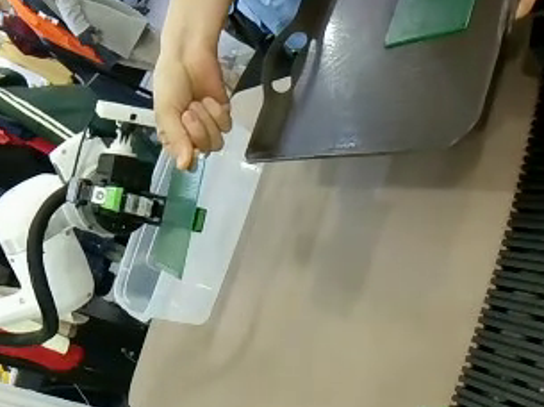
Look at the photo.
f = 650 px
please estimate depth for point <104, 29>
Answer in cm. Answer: ~330.9 centimetres
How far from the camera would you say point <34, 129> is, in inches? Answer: ~75.5 inches
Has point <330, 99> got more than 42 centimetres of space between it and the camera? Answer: Yes
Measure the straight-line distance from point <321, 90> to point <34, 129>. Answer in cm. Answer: ~142.4 centimetres
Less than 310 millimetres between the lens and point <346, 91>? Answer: No
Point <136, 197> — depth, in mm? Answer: ~699 millimetres
